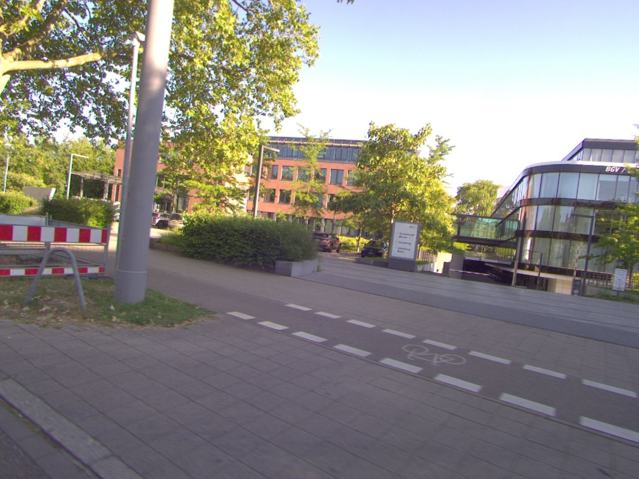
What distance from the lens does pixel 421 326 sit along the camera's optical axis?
711 cm

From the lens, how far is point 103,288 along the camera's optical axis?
721 cm

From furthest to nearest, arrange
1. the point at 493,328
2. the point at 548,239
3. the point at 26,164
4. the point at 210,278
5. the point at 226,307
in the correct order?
1. the point at 26,164
2. the point at 548,239
3. the point at 210,278
4. the point at 493,328
5. the point at 226,307

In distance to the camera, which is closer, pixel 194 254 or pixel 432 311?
pixel 432 311

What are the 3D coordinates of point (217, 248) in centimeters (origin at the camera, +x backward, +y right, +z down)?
(-1377, -354, 32)

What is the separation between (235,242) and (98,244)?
5.57m

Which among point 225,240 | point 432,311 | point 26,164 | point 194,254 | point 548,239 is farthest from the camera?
point 26,164

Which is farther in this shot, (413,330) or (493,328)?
(493,328)

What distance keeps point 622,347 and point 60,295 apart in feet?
31.9

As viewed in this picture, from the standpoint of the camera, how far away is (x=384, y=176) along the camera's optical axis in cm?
2154

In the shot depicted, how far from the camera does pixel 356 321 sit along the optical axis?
6.95 m

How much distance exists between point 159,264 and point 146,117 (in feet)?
23.0

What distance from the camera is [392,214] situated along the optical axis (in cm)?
2237

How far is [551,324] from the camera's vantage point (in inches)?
343

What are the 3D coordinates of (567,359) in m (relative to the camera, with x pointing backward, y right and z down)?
(-5.86, 3.79, 1.76)

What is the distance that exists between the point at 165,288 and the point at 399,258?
1422 cm

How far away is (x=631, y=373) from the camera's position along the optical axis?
540 cm

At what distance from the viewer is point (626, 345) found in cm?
729

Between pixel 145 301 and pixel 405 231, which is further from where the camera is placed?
pixel 405 231

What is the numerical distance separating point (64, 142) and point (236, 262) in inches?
3050

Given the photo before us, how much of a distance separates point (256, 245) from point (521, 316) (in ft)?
25.9

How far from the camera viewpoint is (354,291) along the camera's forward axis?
1073 cm

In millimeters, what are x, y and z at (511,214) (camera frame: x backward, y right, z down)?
(-58486, 28931, -3592)
